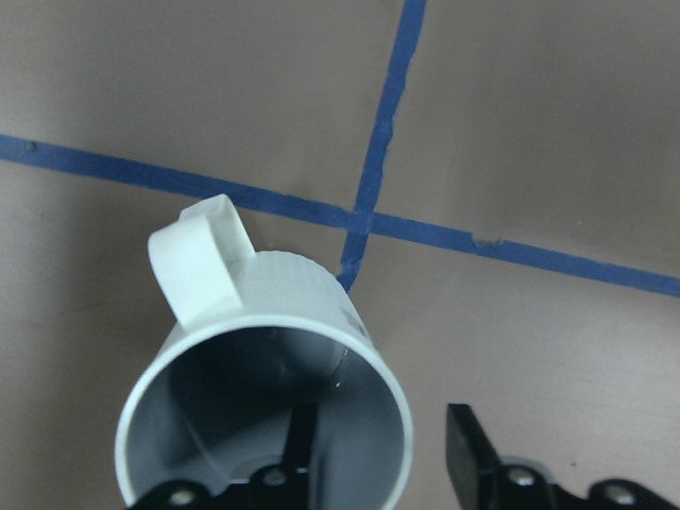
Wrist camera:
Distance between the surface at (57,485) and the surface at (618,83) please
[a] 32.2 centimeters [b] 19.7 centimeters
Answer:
a
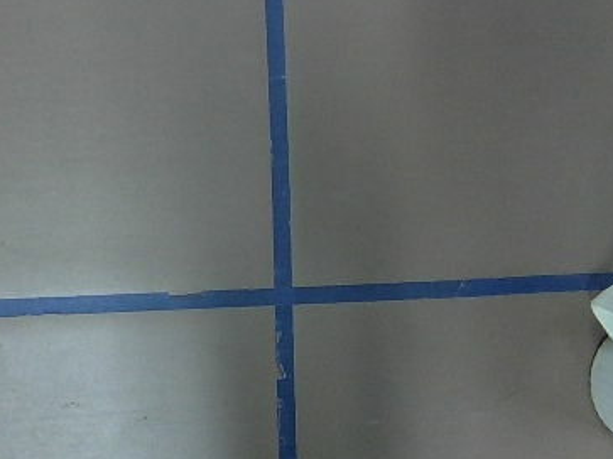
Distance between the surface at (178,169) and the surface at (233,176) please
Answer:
3.1 centimeters
